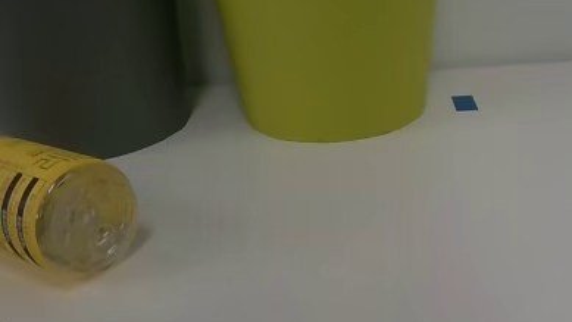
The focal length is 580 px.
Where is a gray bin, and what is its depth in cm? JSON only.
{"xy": [88, 33], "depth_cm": 39.6}
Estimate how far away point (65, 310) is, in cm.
28.9
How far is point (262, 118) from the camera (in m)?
0.458
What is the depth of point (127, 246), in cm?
32.6
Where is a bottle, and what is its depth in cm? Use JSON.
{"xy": [44, 206], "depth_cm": 27.4}
